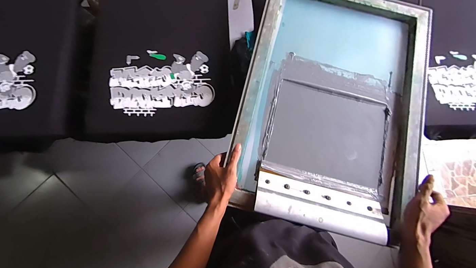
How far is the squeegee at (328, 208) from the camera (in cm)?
47.0
